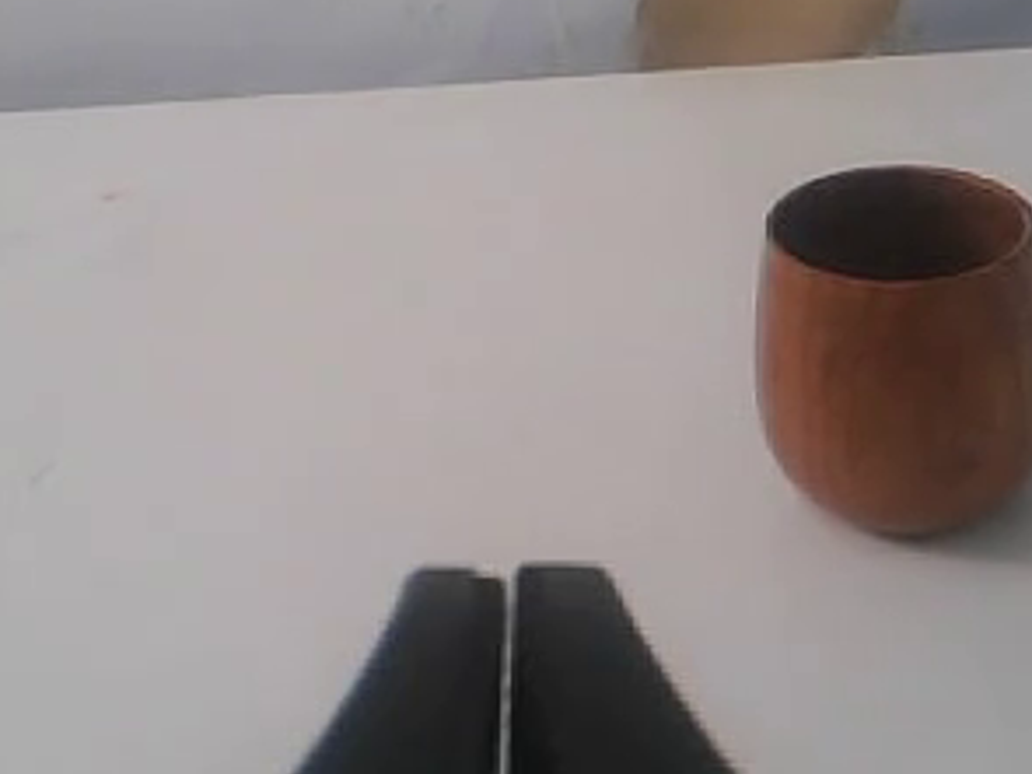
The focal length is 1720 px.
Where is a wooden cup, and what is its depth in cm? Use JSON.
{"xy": [904, 344], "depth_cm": 40.0}
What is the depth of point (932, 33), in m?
0.76
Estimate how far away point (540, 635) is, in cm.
10.5
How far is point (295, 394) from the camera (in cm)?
52.9
